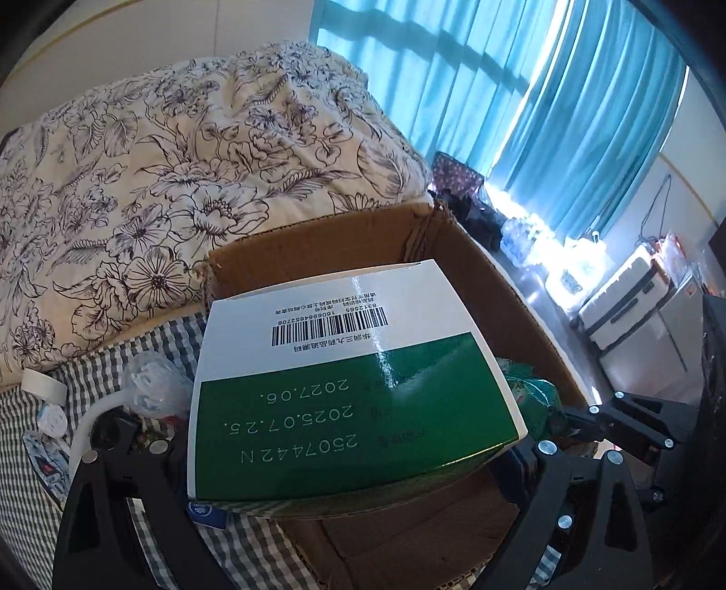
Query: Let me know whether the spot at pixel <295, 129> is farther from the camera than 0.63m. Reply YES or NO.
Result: NO
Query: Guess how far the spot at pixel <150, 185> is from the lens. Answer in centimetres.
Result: The spot at pixel <150, 185> sits about 30.4cm away.
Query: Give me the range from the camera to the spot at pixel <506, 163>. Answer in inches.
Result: It's 64.6in away.
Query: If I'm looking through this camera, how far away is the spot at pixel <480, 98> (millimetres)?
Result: Depth: 1175mm.
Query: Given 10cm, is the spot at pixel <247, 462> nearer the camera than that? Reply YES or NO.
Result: YES
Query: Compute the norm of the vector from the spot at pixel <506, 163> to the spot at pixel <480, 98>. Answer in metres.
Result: That's roughly 0.628m.
